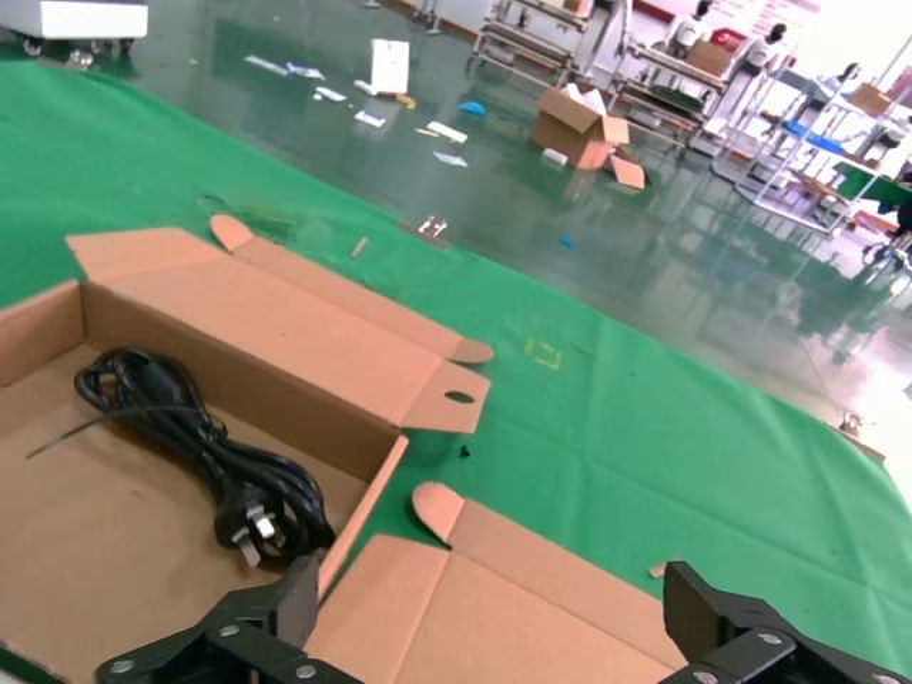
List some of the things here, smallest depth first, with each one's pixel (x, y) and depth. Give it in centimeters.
- open brown cardboard box: [110, 549], 29.0 cm
- black power cable: [270, 509], 30.7 cm
- open brown cardboard box: [503, 603], 33.6 cm
- open brown cardboard box: [587, 138], 399.3 cm
- metal cart: [505, 42], 614.3 cm
- metal cart: [677, 124], 617.6 cm

